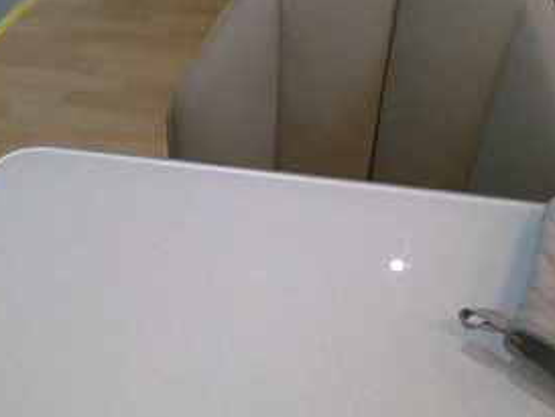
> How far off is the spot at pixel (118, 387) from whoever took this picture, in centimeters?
56.0 cm.
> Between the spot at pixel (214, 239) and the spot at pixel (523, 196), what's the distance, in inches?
13.3 in.
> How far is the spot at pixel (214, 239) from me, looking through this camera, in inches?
28.3 in.
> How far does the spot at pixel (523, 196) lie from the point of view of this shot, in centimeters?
85.1 cm.
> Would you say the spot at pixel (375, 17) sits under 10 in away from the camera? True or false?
False.
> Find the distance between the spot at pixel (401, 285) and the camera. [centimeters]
66.9 cm.
